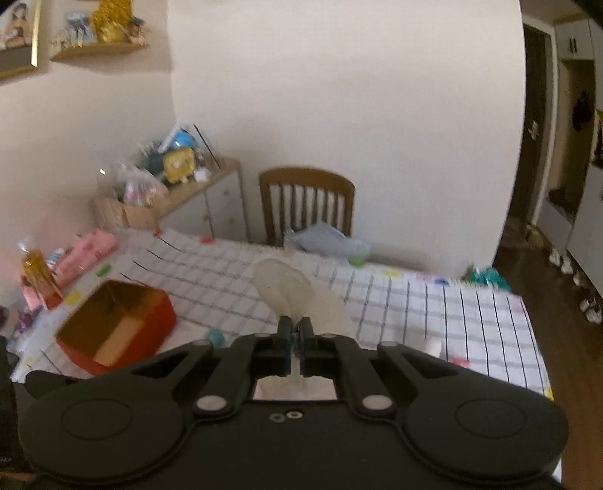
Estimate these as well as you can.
Which sits closer to the camera, the surface at (275, 132) or the surface at (88, 376), in this frame?
Closer: the surface at (88, 376)
Please tell me the depth of the surface at (294, 149) as seen from the camera.
About 1.173 m.
How far into the scene is the surface at (456, 210), counting from the camera?
The depth is 1.092 m.
